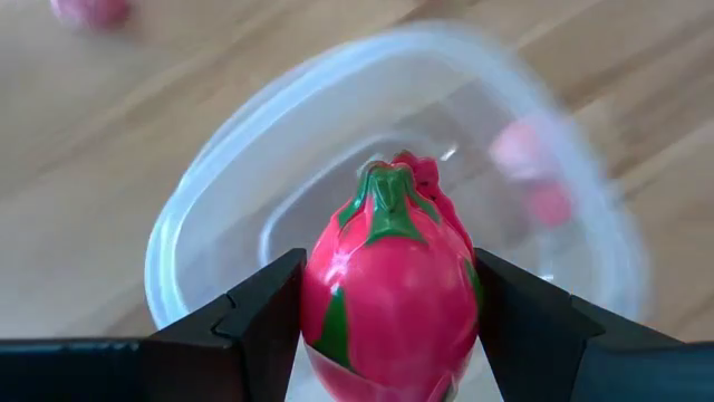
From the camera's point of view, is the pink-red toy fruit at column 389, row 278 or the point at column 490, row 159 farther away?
The point at column 490, row 159 is deeper.
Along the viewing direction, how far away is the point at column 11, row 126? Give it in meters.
The point at column 11, row 126 sits about 0.164 m away.
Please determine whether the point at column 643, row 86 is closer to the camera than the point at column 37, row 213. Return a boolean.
false
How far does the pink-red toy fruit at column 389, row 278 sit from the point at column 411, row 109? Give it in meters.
About 0.127 m.
